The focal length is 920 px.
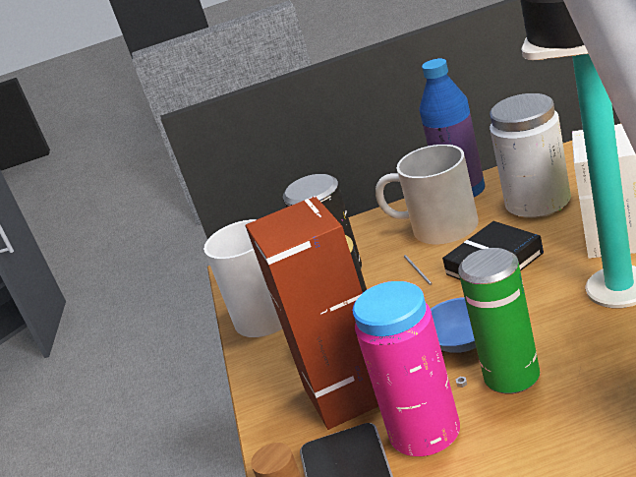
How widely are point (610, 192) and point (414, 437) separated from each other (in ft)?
0.981

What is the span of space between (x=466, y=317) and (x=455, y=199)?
0.585ft

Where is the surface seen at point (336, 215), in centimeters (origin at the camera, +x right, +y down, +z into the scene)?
(2.1, -2.6, 105.4)

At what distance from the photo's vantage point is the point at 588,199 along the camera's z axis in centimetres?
96.5

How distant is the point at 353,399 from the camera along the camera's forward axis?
878 millimetres

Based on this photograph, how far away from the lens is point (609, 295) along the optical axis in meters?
0.927

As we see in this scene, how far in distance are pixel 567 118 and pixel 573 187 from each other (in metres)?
0.462

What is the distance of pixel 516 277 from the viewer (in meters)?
0.799

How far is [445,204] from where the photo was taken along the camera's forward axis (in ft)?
3.552

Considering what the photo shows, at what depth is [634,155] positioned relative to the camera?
0.928 meters

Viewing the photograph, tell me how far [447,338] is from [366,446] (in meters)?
0.164

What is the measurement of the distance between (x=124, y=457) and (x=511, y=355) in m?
1.435

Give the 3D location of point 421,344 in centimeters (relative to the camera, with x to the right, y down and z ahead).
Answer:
(8.5, 8.7, 75.8)

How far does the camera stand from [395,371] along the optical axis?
0.765m

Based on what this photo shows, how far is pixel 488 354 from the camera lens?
837 millimetres

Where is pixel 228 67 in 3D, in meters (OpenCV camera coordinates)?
(-0.266, -0.509, 2.743)

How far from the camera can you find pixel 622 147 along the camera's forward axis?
3.102ft
